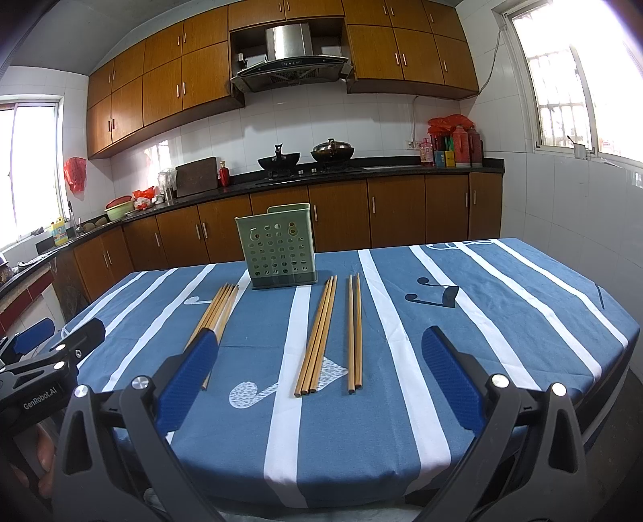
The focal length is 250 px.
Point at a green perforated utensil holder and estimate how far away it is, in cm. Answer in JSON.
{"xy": [277, 238], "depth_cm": 42.9}
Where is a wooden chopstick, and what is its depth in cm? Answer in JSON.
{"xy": [318, 316], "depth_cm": 35.6}
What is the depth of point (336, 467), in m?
0.150
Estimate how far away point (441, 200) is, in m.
1.566
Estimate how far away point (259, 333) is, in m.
0.336
